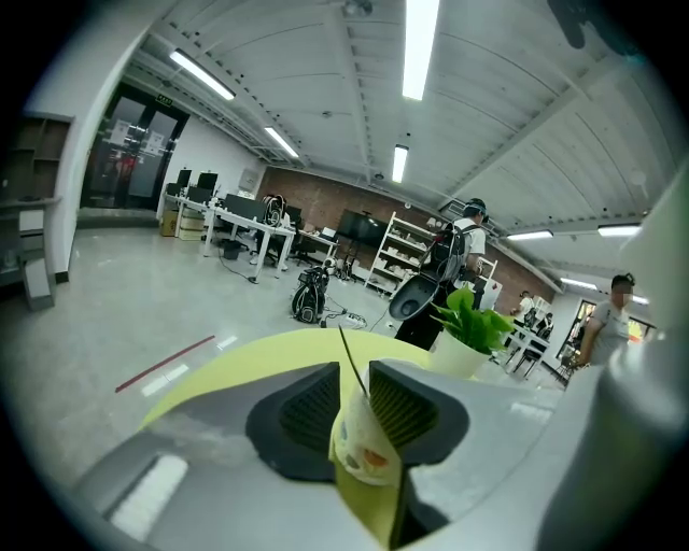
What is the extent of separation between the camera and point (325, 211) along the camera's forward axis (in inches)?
172.23

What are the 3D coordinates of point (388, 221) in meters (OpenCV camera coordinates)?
(1.084, -1.515, 4.130)

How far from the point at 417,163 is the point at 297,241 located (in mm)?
3184

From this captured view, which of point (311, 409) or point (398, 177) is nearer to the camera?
point (311, 409)

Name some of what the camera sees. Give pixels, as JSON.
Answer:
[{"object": "cup", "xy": [364, 450]}, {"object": "spoon handle", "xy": [350, 357]}]

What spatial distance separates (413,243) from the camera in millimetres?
3767

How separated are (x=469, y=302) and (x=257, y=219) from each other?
221.3cm

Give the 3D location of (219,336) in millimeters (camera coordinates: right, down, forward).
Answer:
(-971, 444, 1005)

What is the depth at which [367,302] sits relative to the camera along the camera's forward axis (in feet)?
9.710

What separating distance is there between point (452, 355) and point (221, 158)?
5636mm

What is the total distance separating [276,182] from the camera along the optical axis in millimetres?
4515

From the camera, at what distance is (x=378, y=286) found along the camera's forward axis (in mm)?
3906

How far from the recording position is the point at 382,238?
403.8cm

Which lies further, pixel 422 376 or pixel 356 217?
pixel 356 217

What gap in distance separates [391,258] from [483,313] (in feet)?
12.617

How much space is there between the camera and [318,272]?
2158 millimetres

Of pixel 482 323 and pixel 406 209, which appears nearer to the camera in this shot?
pixel 482 323

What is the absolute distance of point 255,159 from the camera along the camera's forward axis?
4110 millimetres
